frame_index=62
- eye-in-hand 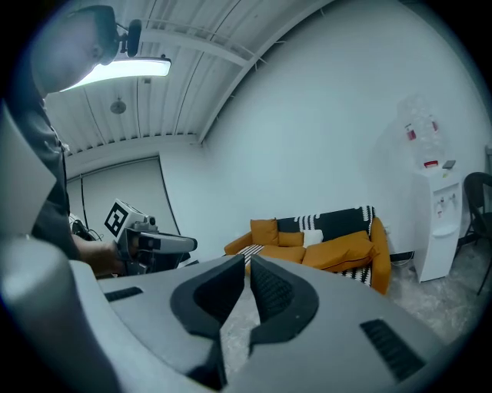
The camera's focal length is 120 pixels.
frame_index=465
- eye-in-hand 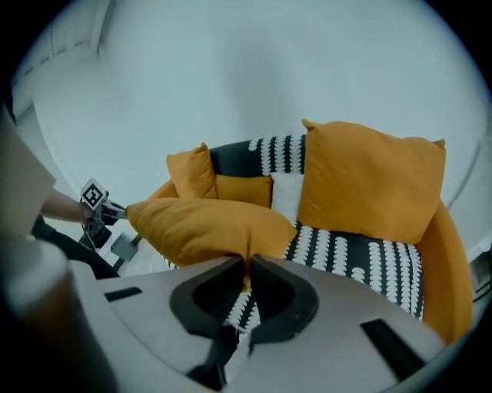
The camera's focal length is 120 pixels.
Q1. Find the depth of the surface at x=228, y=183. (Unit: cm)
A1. That's 62cm.

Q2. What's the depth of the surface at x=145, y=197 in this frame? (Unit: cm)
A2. 129cm from the camera.

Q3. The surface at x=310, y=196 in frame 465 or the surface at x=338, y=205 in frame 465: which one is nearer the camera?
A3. The closer one is the surface at x=338, y=205 in frame 465.

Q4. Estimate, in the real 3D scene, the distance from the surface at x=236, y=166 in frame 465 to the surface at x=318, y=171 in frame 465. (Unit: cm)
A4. Roughly 41cm in a straight line.

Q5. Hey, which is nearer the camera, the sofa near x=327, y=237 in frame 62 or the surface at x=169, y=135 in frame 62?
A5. That would be the sofa near x=327, y=237 in frame 62.

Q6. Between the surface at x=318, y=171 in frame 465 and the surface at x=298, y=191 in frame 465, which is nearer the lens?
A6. The surface at x=318, y=171 in frame 465 is closest.

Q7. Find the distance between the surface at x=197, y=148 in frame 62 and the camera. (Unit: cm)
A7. The depth is 250cm.

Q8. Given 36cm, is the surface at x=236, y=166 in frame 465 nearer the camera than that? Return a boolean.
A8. false

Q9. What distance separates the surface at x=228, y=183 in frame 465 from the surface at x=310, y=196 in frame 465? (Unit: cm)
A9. They're about 41cm apart.

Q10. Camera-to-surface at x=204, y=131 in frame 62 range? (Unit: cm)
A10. 225cm from the camera.

